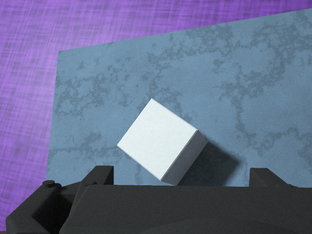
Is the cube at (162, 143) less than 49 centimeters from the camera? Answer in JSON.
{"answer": true}

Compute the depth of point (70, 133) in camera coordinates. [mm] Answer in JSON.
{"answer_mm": 309}

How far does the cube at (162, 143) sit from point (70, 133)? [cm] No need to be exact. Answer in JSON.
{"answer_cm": 12}

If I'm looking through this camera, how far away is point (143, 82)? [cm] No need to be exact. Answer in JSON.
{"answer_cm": 30}

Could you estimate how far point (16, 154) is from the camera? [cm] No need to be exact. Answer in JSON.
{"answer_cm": 32}

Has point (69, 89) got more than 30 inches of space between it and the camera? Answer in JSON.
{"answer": false}

